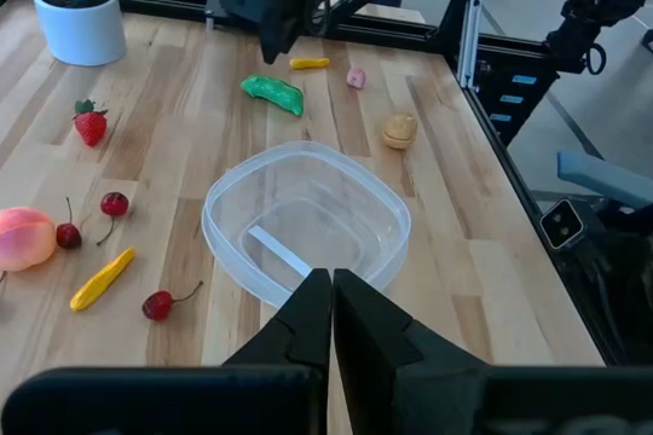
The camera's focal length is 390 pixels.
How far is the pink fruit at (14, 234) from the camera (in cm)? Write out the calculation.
Physical span: about 5.1 cm
Opposite edges: (11, 208), (20, 270)
Apparent span = sqrt((20 - 11)^2 + (270 - 208)^2) = 63 px
Distance from the camera = focal length * physical span / apparent span = 390 * 5.1 / 63 = 31.6 cm
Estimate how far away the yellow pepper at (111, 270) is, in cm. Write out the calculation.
Physical span: about 6.8 cm
Opposite edges: (73, 309), (133, 249)
Apparent span = sqrt((133 - 73)^2 + (309 - 249)^2) = 85 px
Distance from the camera = focal length * physical span / apparent span = 390 * 6.8 / 85 = 31.2 cm
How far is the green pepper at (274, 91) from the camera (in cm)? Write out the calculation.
Physical span: about 8.5 cm
Opposite edges: (245, 79), (302, 103)
Apparent span = sqrt((302 - 245)^2 + (103 - 79)^2) = 62 px
Distance from the camera = focal length * physical span / apparent span = 390 * 8.5 / 62 = 53.5 cm
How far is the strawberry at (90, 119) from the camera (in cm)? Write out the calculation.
Physical span: about 5.0 cm
Opposite edges: (90, 102), (90, 145)
Apparent span = 145 - 102 = 43 px
Distance from the camera = focal length * physical span / apparent span = 390 * 5.0 / 43 = 45.3 cm
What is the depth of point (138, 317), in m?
0.321
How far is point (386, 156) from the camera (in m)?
0.501
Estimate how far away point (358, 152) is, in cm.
49.6
